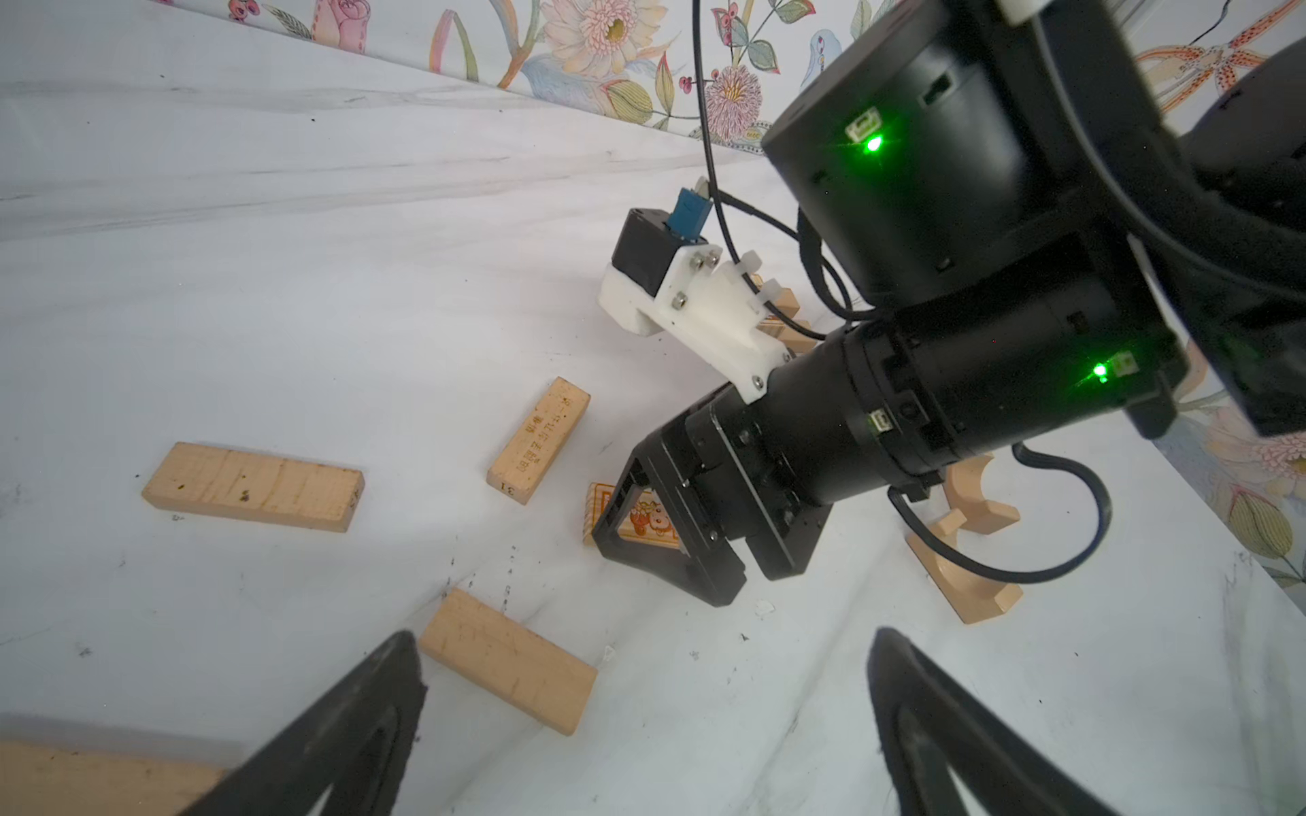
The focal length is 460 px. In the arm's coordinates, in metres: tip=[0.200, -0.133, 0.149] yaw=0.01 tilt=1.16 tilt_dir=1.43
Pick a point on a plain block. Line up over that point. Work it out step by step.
Plain block: pixel (509, 660)
Spot straight below the gripper: (542, 725)
Gap right in the picture ≈ -0.018 m
Gap up in the picture ≈ 0.021 m
Picture right, in the arm's axes = (cos(yaw), sin(yaw)) = (cos(0.01), sin(0.01)) = (1.000, 0.010)
Picture up, in the arm's axes = (-sin(yaw), cos(yaw)) = (-0.010, 1.000)
Move = gap right · picture right + gap up · picture up = -0.018 · (1.000, 0.010) + 0.021 · (-0.010, 1.000) = (-0.018, 0.021) m
Target = tip + move = (0.200, -0.133) + (-0.018, 0.021) = (0.182, -0.112) m
Length of the move = √((-0.018)² + 0.021²) = 0.028 m
Already lined up (within 0.02 m)? 0.028 ≥ 0.02, so no
